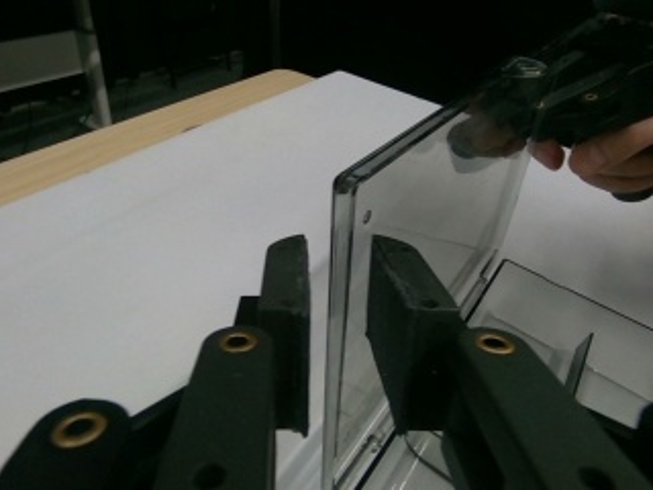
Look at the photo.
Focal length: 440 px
Let me check the distance from the lid at (419,194) to the point at (651,372). Give it in cm. Round it.
=> 21
Estimate how far from the lens the lid at (419,194) is. Give it in cm. Round it.
=> 14
Distance from the point at (421,360) to the point at (129,354)? Give it in cm. Round it.
=> 21
